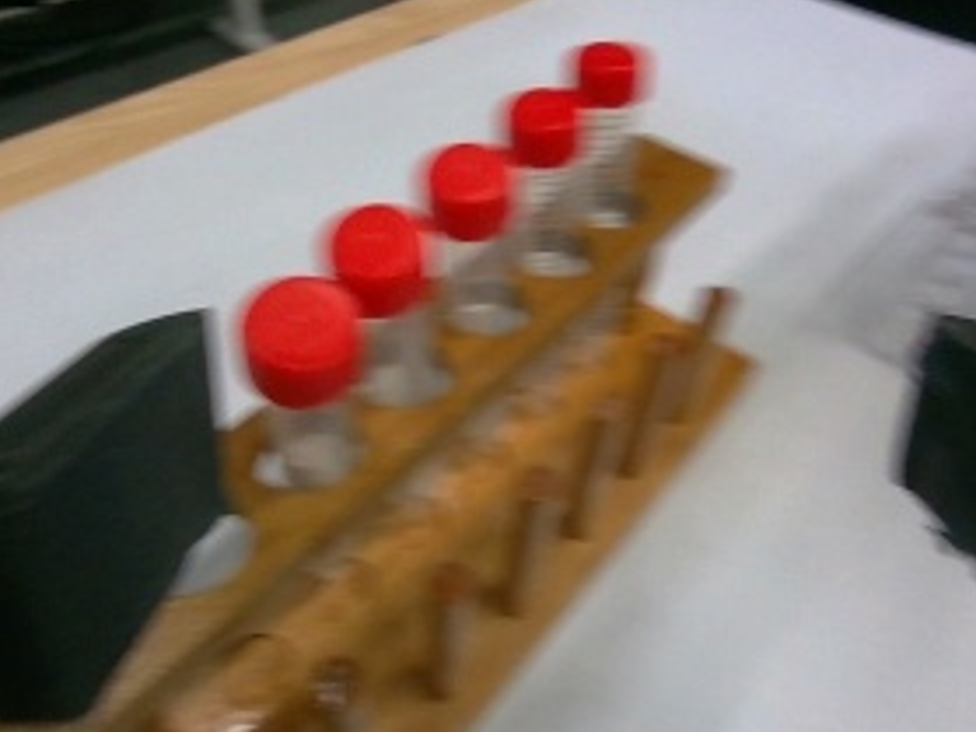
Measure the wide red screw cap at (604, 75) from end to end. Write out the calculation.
True span ≈ 1.6 cm
Opposite edges: (578, 75), (641, 75)
Span in the image = 641 − 578 = 63 px
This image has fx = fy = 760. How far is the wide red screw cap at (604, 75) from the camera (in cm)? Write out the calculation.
Depth = focal length × true span ÷ span in the image = 760 × 1.6 ÷ 63 = 19.3 cm
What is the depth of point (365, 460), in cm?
16.3
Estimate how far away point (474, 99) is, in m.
0.45
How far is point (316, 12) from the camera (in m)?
1.98
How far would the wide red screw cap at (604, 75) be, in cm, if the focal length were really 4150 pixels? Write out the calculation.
Depth = focal length × true span ÷ span in the image = 4150 × 1.6 ÷ 63 = 105.4 cm
